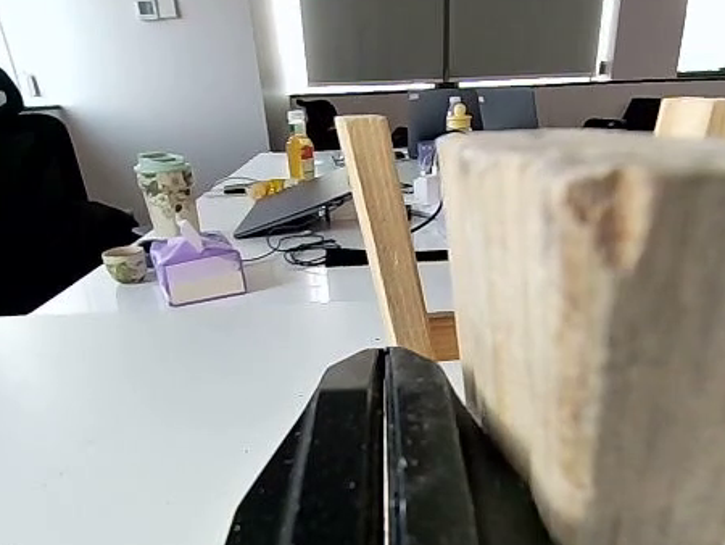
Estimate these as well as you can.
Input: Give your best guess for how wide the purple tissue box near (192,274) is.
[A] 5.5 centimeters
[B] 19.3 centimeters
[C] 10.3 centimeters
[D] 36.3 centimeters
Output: C
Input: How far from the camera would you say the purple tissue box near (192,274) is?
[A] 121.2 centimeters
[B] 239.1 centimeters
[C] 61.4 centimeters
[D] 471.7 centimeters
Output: C
